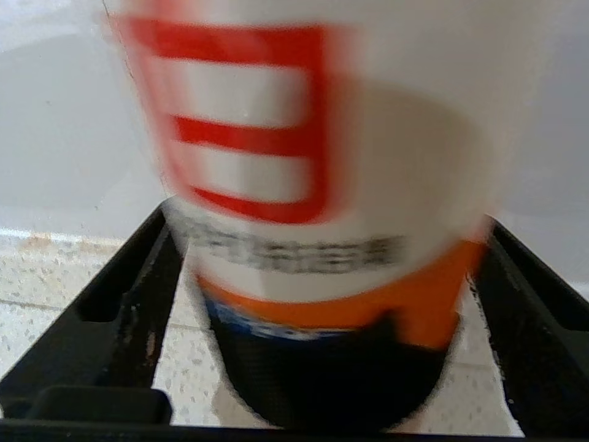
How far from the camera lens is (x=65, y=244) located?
0.209 metres

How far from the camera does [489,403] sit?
6.80 inches

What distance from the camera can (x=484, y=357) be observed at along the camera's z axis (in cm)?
18.9

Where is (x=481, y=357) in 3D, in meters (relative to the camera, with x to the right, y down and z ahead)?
(0.089, 0.065, 0.189)

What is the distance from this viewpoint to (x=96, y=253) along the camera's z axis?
0.204m

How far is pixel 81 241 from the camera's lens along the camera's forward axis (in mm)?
209

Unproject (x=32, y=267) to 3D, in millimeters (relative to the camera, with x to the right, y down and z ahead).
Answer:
(-142, 25, 212)

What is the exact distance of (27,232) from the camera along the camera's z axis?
21.7 centimetres

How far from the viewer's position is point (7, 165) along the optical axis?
0.655ft

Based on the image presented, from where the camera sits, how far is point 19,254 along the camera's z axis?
211 mm

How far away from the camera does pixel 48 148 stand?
19.0cm

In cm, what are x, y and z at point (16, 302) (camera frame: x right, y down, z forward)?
(-16.4, 4.8, 23.1)
